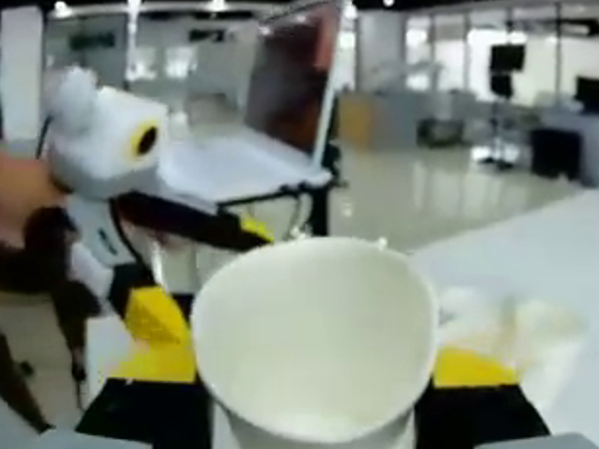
(1) Check: the spot at (74, 133) nearer than 10 centimeters to camera?
Solution: No
(2) Work out how far the spot at (598, 218) is from the camera's viewpoint. (in cm)
Solution: 75.3
(3) How far into the scene is the spot at (133, 387), counting from the camera? (in cm)
Solution: 8.6
(4) How far from the spot at (422, 255) is the spot at (598, 218)? (in cm)
Solution: 48.2
(5) Looking at this photo, is the spot at (43, 325) farther from the camera than the spot at (282, 152)?
Solution: Yes
(6) Which object lies further away from the lens, the spot at (354, 170) or the spot at (422, 255)?
Solution: spot at (354, 170)
